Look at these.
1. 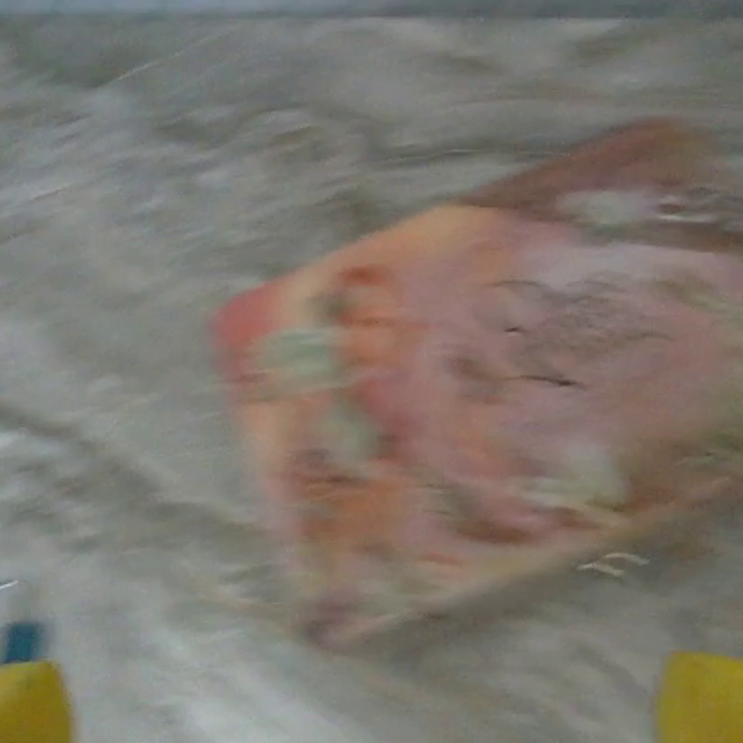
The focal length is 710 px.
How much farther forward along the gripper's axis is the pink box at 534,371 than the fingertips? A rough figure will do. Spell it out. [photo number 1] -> twenty centimetres
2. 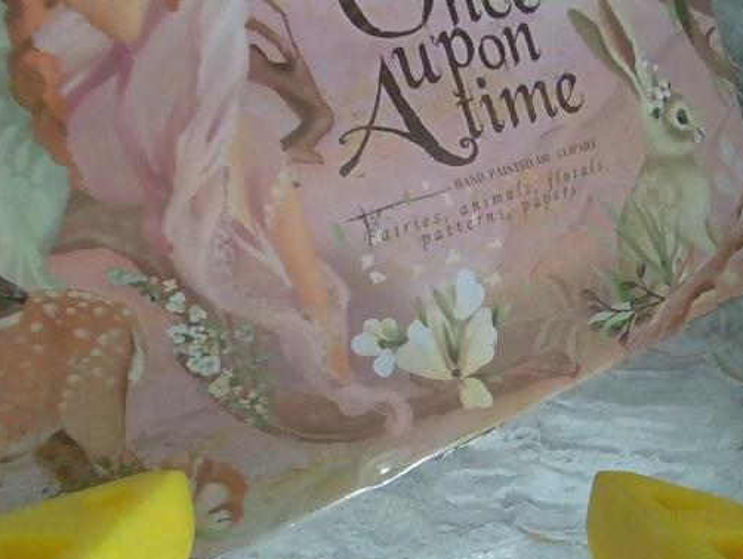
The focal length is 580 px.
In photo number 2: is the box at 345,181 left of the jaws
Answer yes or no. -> yes
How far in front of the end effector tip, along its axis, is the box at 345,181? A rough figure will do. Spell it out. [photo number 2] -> six centimetres
